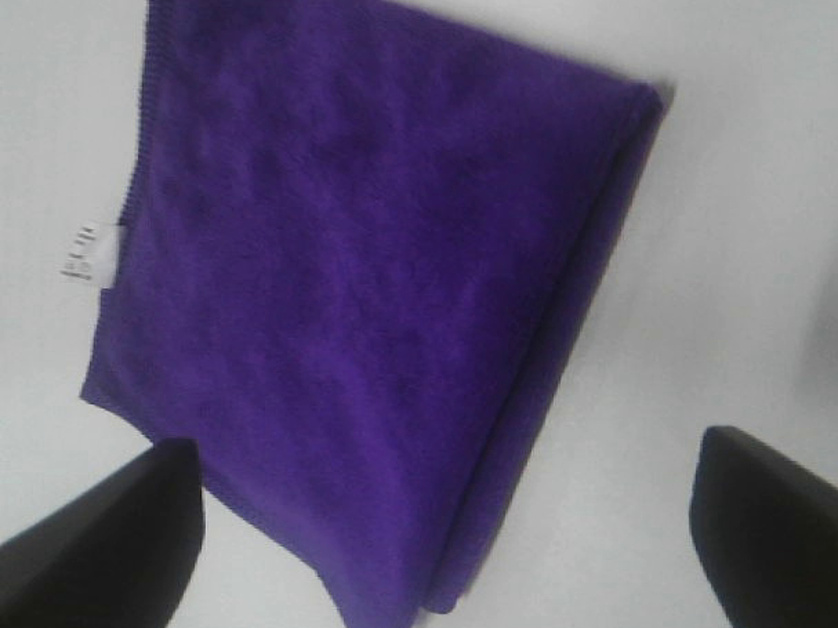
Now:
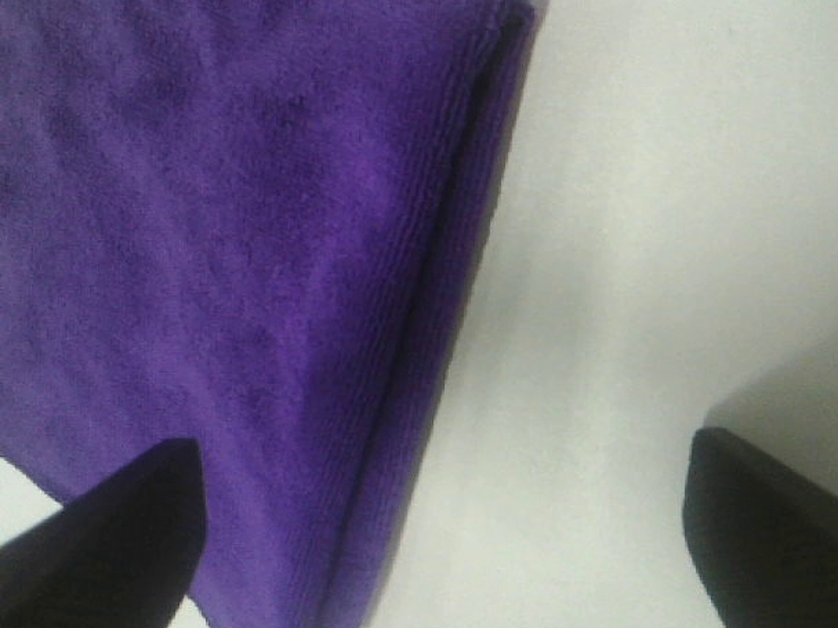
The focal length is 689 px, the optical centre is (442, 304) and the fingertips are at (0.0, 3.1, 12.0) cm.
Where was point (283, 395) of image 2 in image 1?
[428, 383]
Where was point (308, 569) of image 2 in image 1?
[433, 530]
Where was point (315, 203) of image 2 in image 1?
[475, 234]
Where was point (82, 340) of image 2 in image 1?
[248, 335]
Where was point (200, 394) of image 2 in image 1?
[351, 381]
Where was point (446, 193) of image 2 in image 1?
[582, 233]
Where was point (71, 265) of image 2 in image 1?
[249, 273]
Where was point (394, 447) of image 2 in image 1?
[514, 432]
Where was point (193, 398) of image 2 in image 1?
[342, 385]
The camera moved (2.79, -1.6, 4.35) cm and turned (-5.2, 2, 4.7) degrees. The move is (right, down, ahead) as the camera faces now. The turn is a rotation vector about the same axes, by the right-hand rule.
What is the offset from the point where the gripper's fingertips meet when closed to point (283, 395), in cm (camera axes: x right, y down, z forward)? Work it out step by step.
In image 1: (428, 383)
Lens distortion: small
With the camera's turn undone = (428, 383) rotated by (5.2, -2, -4.7) degrees = (408, 322)
Parallax in x = 408 − 283 = 125 px
Pixels from centre = 408 − 442 = -34 px
Depth = (focal length × move right − pixels from centre × move ahead) / parallax = (689 × 2.79 − (-34) × 4.35) / 125 = (1922.31 − (-147.9)) / 125 = 2070.21 / 125 = 16.6 cm
Right of the camera = (x − centre x) × depth / focal length = (283 − 442) × 16.6 / 689 = -3.8 cm
Down from the camera = (y − centre y) × depth / focal length = (395 − 304) × 16.6 / 689 = 2.2 cm
From the fingertips = (right, down, depth) − fingertips = (-3.8, 2.2, 16.6) − (0.0, 3.1, 12.0) = (-3.8, -0.9, 4.6) cm
Would closing now pinch that exact spot? no
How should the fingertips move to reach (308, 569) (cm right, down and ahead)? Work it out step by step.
In image 1: (433, 530)
Lens distortion: small
With the camera's turn undone = (433, 530) rotated by (5.2, -2, -4.7) degrees = (425, 464)
Parallax in x = 425 − 308 = 117 px
Pixels from centre = 425 − 442 = -17 px
Depth = (focal length × move right − pixels from centre × move ahead) / parallax = (689 × 2.79 − (-17) × 4.35) / 117 = (1922.31 − (-73.95)) / 117 = 1996.26 / 117 = 17.1 cm
Right of the camera = (x − centre x) × depth / focal length = (308 − 442) × 17.1 / 689 = -3.3 cm
Down from the camera = (y − centre y) × depth / focal length = (569 − 304) × 17.1 / 689 = 6.6 cm
From the fingertips = (right, down, depth) − fingertips = (-3.3, 6.6, 17.1) − (0.0, 3.1, 12.0) = (-3.3, 3.5, 5.1) cm
Would closing now pinch that exact spot? no
